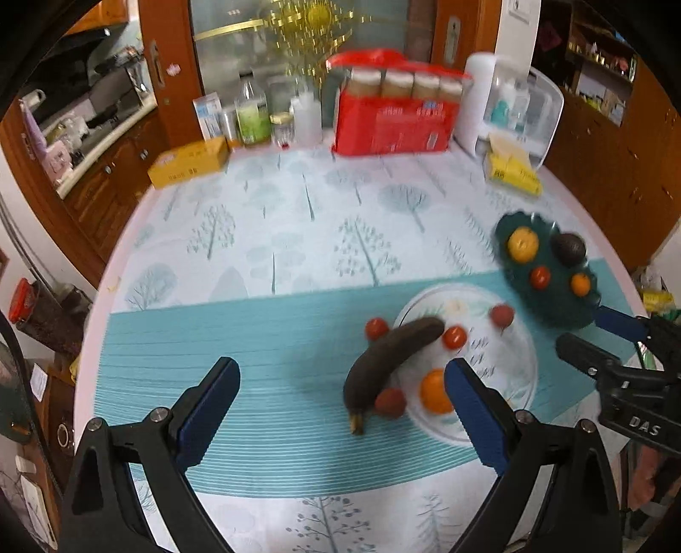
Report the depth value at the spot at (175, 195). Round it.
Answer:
About 17 in.
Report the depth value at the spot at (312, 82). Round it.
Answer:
About 17 in.
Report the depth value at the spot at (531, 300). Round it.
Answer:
About 11 in.
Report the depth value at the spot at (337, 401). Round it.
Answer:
About 9 in.
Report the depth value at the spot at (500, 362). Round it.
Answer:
About 10 in.
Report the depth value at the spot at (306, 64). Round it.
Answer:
About 18 in.
